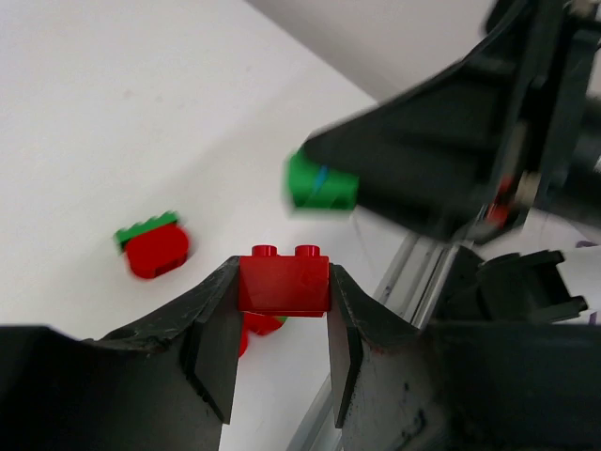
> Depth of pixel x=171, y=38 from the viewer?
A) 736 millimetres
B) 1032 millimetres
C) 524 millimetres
C
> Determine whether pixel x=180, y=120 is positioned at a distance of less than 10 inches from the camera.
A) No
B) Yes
A
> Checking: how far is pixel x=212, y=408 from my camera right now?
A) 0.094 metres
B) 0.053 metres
A
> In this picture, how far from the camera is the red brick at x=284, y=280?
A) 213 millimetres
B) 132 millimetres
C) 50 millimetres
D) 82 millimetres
B
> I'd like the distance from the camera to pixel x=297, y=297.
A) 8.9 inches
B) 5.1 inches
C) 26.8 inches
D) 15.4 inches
B
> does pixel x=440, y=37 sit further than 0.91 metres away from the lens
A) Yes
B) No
B
